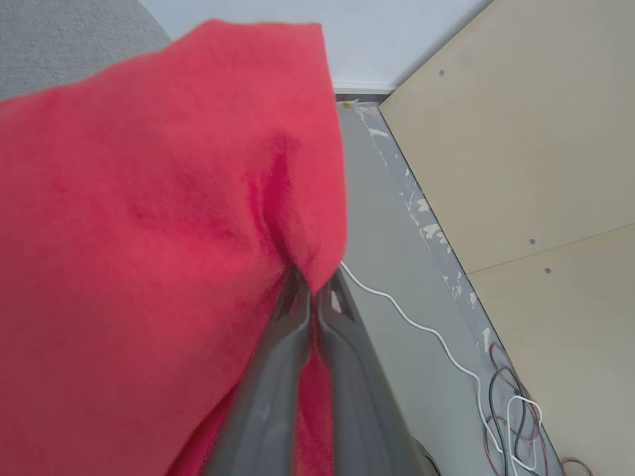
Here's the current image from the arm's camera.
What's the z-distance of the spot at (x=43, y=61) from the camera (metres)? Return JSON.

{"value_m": 0.203}

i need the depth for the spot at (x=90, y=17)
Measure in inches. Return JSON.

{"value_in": 9.5}

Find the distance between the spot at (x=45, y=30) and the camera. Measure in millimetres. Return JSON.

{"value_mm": 214}

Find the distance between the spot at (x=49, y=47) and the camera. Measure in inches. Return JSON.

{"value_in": 8.3}

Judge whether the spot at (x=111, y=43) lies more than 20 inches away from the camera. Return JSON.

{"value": false}

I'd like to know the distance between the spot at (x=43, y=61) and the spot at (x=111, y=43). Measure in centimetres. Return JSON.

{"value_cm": 5.3}

